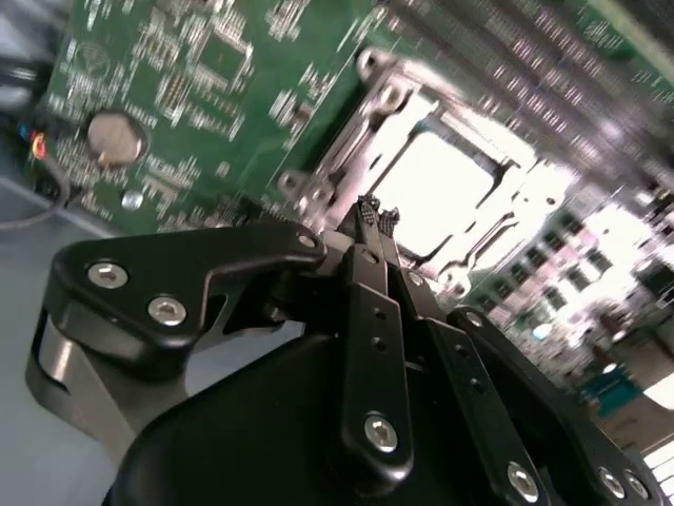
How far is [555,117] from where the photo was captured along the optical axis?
6.11 inches

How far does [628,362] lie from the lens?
0.20 meters

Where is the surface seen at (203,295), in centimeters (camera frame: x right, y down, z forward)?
(-2.5, 0.9, 8.0)

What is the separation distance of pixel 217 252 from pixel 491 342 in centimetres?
7.5

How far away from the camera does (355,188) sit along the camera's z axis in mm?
166

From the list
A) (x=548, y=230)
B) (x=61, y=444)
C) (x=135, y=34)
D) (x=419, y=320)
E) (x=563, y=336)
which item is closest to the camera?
(x=419, y=320)

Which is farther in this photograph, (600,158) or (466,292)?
(466,292)

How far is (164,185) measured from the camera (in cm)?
17.6

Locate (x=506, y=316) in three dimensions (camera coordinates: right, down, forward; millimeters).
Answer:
(82, 32, 199)

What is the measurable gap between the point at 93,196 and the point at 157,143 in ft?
0.13

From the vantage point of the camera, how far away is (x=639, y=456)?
0.659ft

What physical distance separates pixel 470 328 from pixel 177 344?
8.0cm

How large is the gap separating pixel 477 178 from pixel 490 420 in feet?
0.36

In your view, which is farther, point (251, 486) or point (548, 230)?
point (548, 230)

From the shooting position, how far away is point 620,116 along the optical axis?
0.15 meters

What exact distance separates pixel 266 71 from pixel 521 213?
116mm

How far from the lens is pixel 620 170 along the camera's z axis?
16.5 cm

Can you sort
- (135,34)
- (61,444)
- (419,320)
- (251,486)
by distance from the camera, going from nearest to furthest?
(251,486) < (419,320) < (135,34) < (61,444)

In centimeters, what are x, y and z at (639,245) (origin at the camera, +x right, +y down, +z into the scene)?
(13.6, -0.2, 18.5)

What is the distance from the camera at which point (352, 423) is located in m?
0.06

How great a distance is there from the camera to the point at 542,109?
15.4 centimetres

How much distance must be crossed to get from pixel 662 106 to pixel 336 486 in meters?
0.17

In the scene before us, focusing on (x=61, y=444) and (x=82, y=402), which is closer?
(x=82, y=402)
